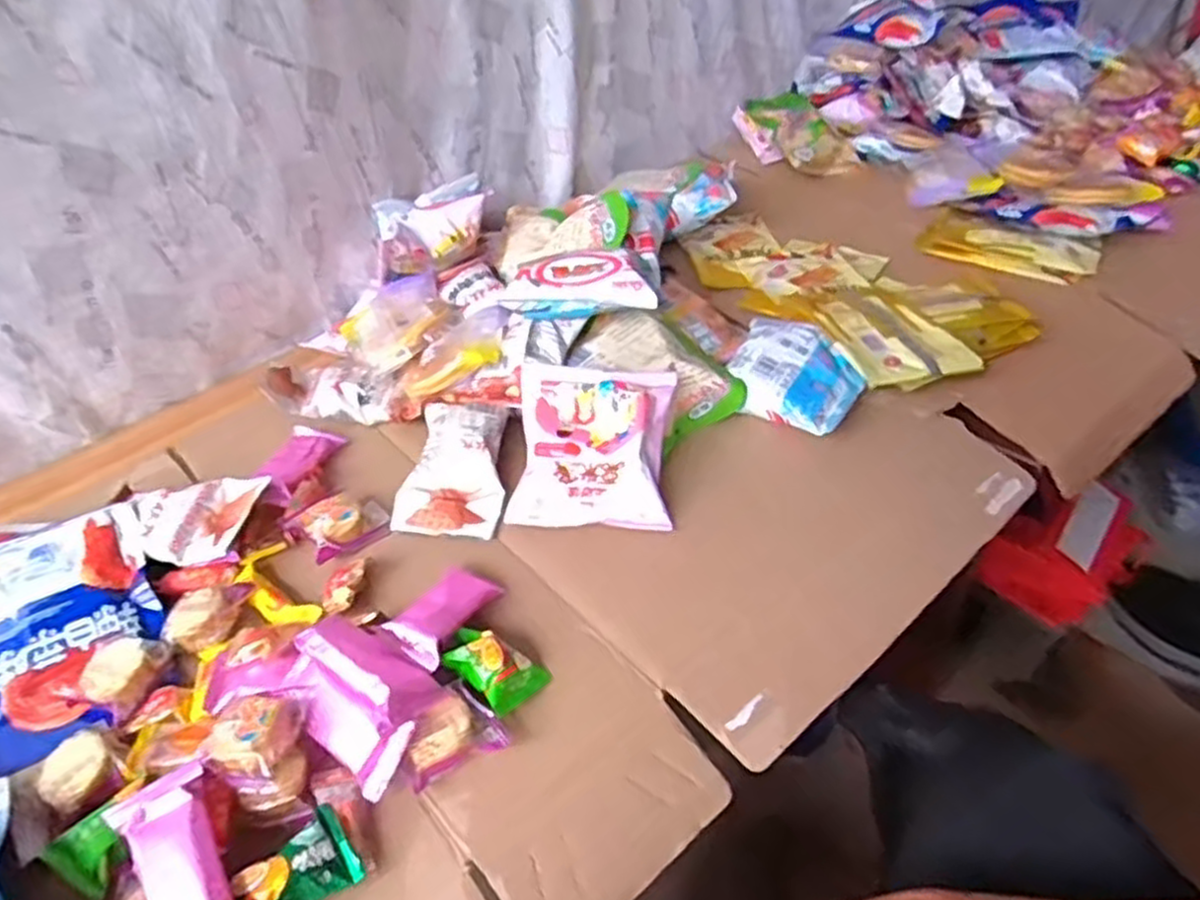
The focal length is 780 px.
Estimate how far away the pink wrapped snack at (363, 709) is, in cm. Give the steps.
Opposite edges: (295, 642), (411, 740)
Actual span ≈ 8.7 cm
Apparent span = √((411 − 295)² + (740 − 642)²) = 152 px
Depth = focal length × actual span ÷ apparent span = 780 × 8.7 ÷ 152 = 44.6 cm
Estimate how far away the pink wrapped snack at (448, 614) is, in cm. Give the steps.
Opposite edges: (477, 574), (407, 655)
Actual span ≈ 6.8 cm
Apparent span = √((477 − 407)² + (655 − 574)²) = 107 px
Depth = focal length × actual span ÷ apparent span = 780 × 6.8 ÷ 107 = 49.6 cm
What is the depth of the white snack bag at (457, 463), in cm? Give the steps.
Opposite edges: (449, 404), (450, 536)
Actual span ≈ 10.1 cm
Apparent span = √((450 − 449)² + (536 − 404)²) = 132 px
Depth = focal length × actual span ÷ apparent span = 780 × 10.1 ÷ 132 = 59.7 cm
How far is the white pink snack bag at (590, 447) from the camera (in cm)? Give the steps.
Opposite edges: (503, 518), (671, 519)
Actual span ≈ 12.5 cm
Apparent span = √((671 − 503)² + (519 − 518)²) = 168 px
Depth = focal length × actual span ÷ apparent span = 780 × 12.5 ÷ 168 = 58.0 cm
